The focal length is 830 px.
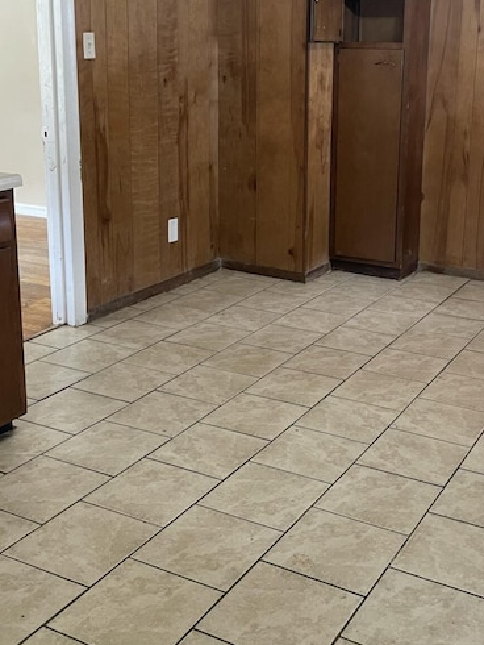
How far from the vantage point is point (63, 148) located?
3.61 meters

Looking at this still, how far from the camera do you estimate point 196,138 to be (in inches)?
174

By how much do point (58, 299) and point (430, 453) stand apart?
6.38 ft

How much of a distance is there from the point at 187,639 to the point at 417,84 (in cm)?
341

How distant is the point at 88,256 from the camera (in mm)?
3876

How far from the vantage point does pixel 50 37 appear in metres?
3.46

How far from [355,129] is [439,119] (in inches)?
19.6

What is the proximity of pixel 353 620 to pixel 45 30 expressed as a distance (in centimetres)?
266

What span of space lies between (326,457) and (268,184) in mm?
2167

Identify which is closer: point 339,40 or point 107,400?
point 107,400

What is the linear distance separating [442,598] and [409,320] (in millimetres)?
2100

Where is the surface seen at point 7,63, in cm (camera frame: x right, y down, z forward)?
(-164, -180, 573)

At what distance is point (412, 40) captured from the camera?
430cm

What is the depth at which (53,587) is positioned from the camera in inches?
83.8

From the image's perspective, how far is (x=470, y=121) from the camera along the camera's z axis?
4.48m

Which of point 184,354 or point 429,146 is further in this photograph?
point 429,146

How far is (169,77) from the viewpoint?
411cm

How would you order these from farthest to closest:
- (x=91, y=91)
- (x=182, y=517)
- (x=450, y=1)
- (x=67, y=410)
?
1. (x=450, y=1)
2. (x=91, y=91)
3. (x=67, y=410)
4. (x=182, y=517)

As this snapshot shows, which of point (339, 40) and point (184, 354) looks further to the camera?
point (339, 40)

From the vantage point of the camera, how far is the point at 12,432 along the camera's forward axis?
115 inches

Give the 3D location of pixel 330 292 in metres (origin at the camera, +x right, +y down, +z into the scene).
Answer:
(0.48, -0.16, 4.45)

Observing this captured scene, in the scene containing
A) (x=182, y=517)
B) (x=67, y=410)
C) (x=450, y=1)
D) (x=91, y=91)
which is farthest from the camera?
(x=450, y=1)

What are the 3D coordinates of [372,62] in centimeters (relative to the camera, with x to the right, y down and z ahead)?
(71, -142, 437)
